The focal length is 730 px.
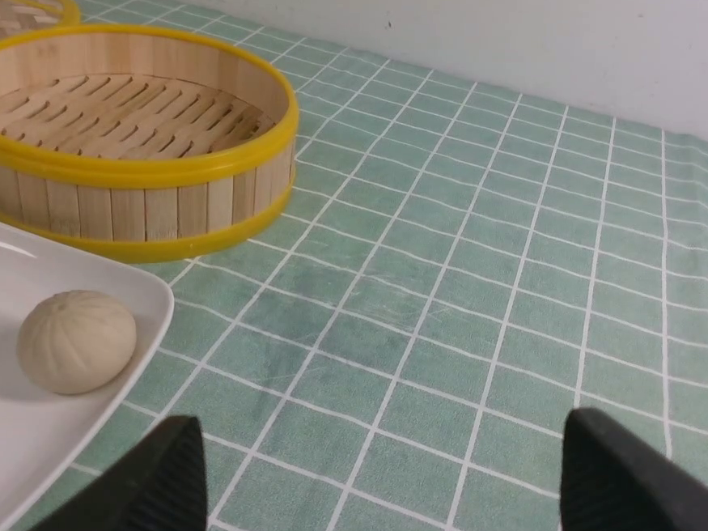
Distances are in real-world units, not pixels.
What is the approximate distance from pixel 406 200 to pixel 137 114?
20.8 centimetres

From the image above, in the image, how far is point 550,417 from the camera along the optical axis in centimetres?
38.9

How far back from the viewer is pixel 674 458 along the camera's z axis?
378mm

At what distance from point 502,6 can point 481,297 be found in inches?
15.43

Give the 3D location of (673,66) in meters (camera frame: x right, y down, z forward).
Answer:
(0.306, -0.190, 0.710)

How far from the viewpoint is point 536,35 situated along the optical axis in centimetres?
73.9

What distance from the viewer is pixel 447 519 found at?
329mm

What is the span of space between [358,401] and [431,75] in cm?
48.8

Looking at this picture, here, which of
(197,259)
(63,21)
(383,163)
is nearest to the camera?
(197,259)

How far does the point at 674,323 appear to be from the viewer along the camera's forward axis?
0.47 m

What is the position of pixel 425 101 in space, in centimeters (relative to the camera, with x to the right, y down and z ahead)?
(6.9, -15.9, 71.6)

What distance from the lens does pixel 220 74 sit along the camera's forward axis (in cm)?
58.0

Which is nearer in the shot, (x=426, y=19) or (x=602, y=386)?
(x=602, y=386)

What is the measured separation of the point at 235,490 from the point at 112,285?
0.14 metres

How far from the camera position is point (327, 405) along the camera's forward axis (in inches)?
14.72

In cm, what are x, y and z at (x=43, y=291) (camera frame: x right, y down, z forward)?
(-17.0, 1.4, 40.2)

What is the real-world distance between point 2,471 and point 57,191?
0.543ft

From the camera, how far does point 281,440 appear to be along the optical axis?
352 millimetres

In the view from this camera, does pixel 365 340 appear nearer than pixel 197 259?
Yes

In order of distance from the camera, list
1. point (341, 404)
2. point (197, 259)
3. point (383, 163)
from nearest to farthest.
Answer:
point (341, 404), point (197, 259), point (383, 163)

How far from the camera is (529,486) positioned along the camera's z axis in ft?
1.15

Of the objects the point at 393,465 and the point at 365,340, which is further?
the point at 365,340

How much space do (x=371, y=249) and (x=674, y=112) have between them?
1.350 ft
